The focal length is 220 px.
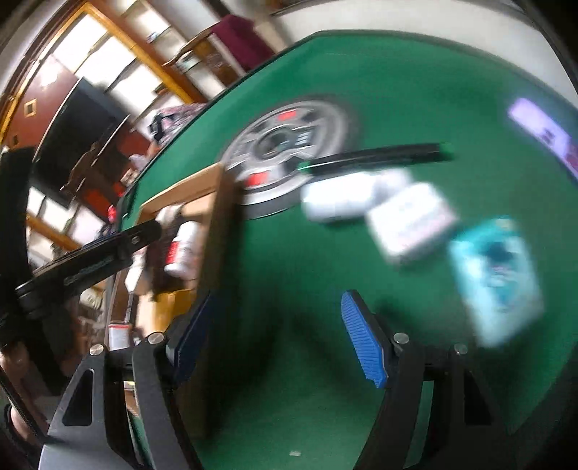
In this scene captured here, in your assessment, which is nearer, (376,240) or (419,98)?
(376,240)

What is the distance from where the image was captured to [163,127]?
57.93 inches

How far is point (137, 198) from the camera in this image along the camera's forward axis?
493mm

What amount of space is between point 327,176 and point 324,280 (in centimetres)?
10.0

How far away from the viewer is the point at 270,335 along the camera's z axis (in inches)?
6.40

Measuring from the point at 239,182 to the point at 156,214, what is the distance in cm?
18.3

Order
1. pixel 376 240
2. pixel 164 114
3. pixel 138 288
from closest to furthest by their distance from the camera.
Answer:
pixel 376 240 → pixel 138 288 → pixel 164 114

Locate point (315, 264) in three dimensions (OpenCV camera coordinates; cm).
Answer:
(2.9, 2.1, 17.1)

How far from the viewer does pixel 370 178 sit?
0.471 feet

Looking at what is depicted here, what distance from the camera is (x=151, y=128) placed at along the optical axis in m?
1.516

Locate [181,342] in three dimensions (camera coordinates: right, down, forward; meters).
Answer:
(-0.038, 0.041, 0.074)

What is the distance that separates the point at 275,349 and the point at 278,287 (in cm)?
5.0

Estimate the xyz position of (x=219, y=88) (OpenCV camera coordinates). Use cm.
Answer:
(-55.8, -141.0, 171.3)

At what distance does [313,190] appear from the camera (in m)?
0.162

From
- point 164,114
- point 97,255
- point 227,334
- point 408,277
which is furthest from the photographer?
point 164,114

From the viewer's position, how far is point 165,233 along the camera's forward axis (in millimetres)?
228

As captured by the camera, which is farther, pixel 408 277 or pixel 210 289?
pixel 210 289

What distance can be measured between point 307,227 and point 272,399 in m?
0.145

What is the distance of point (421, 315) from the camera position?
114 mm

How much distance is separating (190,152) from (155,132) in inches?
61.46

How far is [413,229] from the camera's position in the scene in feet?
0.363

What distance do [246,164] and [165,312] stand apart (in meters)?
0.204

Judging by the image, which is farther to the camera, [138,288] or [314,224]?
[138,288]
